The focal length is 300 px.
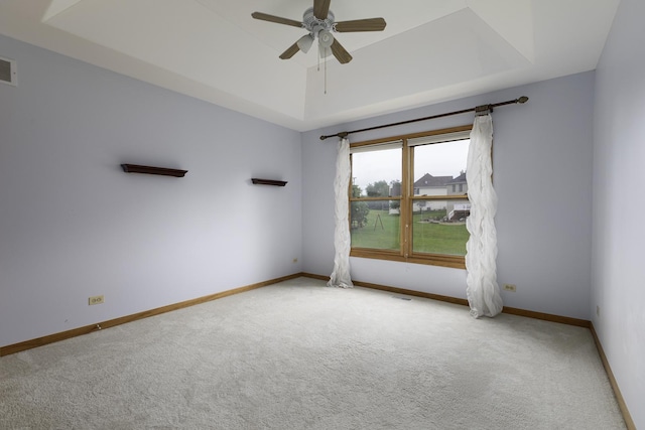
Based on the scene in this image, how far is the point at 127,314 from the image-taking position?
11.5 ft

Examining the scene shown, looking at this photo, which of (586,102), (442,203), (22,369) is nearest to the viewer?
(22,369)

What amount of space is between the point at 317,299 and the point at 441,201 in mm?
2265

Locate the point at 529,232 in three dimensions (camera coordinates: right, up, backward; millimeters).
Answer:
(2473, -205, -3631)

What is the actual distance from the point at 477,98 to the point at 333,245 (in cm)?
313

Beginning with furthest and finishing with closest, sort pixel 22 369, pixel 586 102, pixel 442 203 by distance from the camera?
pixel 442 203
pixel 586 102
pixel 22 369

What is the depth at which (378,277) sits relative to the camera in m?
4.93

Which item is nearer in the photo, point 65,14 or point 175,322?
point 65,14

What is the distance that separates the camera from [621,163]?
2.12m

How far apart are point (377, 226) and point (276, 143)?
2.27m

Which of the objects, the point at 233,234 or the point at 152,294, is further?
the point at 233,234

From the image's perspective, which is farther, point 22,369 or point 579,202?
point 579,202

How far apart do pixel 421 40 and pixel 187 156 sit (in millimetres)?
3234

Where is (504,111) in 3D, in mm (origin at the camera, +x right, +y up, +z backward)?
(2260, 1290, -3777)

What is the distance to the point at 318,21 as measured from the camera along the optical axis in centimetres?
266

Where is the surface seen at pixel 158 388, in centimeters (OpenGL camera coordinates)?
(-120, -127, -223)

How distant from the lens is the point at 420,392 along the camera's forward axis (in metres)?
2.18

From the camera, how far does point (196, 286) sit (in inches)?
165

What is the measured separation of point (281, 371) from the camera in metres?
2.47

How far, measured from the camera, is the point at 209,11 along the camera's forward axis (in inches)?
121

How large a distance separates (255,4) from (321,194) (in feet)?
10.4

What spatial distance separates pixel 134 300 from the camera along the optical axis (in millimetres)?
3568

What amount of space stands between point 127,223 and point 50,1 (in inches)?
82.7
